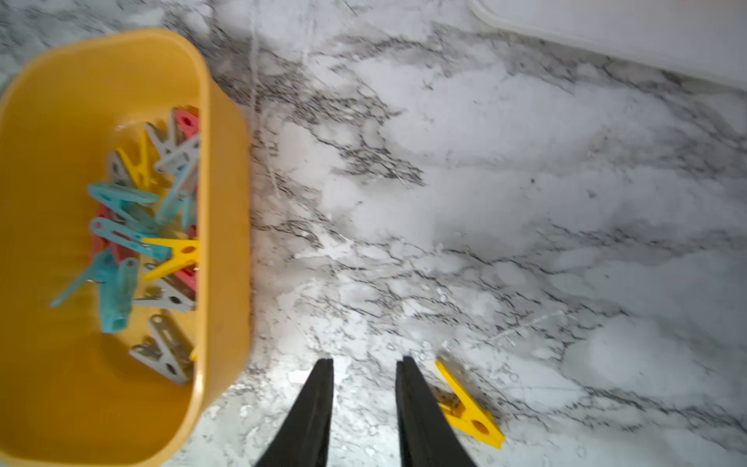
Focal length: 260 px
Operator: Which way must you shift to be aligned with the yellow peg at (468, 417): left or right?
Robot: Pretty sure it's right.
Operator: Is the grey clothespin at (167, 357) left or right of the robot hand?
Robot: Going by the photo, left.
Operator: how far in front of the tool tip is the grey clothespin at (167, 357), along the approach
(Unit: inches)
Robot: 2.8 in in the pointing direction.
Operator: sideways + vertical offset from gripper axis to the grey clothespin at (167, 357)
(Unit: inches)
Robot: You'd move 5.9 in to the left and 3.2 in down.
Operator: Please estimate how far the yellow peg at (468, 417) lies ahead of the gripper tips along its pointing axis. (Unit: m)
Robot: 0.035 m in the pointing direction.
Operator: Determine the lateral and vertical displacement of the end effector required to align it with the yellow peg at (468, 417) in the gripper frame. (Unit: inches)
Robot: To line the gripper up with the yellow peg at (468, 417) in its own frame, it should move 2.5 in to the right and 3.3 in down.
